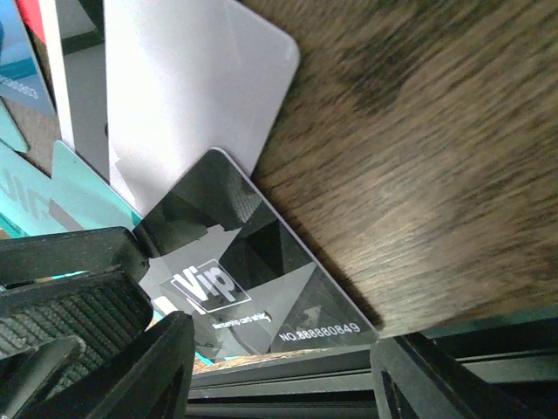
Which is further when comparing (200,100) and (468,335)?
(468,335)

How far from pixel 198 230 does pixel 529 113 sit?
0.222 feet

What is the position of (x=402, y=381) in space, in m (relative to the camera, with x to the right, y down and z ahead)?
(0.029, 0.040, 0.077)

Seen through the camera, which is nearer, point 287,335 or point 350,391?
point 287,335

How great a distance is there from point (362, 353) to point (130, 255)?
83 millimetres

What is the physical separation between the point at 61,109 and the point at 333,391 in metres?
0.134

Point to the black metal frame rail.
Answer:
[349, 384]

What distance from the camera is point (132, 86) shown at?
0.224 ft

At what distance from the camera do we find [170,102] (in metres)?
0.066

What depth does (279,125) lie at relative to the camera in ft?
0.189

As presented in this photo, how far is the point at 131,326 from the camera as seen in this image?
77 mm

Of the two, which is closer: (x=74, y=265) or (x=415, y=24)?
(x=415, y=24)

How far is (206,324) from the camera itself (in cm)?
11.2

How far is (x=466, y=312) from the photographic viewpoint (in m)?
0.060

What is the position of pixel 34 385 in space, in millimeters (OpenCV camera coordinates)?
(-55, 40, 77)

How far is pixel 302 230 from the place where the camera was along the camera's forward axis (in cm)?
6.9

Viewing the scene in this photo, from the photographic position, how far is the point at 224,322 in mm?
105

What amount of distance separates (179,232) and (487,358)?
8.6cm
